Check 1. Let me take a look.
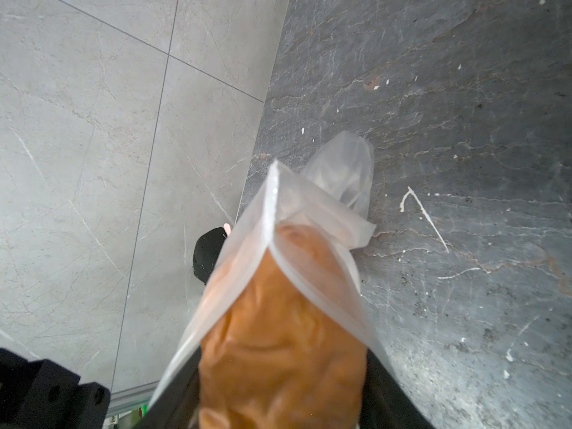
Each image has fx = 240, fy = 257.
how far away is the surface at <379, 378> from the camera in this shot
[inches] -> approximately 2.8 inches
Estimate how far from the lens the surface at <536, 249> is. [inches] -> approximately 6.7 inches
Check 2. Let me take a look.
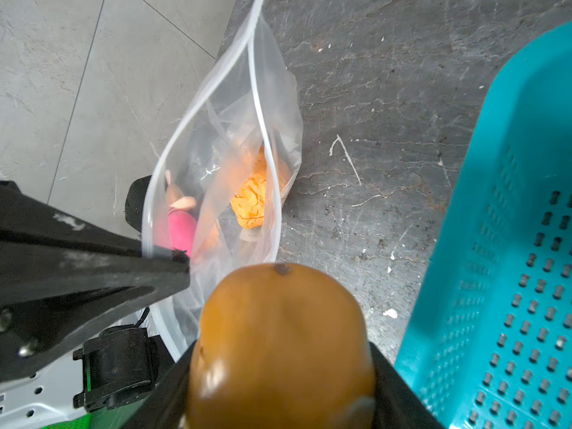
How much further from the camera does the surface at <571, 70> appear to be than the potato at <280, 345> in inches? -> approximately 1.9 inches
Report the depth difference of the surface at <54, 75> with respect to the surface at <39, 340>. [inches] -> approximately 12.1 inches
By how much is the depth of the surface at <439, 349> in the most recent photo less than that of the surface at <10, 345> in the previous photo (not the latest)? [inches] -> 12.5 inches
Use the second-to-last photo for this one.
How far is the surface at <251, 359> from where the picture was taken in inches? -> approximately 2.8 inches
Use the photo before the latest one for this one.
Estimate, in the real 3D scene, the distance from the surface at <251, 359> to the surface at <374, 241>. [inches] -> approximately 8.9 inches
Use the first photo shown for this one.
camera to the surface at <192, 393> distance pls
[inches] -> approximately 2.8 inches
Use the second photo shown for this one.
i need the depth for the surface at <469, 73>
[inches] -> approximately 8.5 inches
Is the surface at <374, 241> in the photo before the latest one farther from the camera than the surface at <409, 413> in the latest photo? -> yes
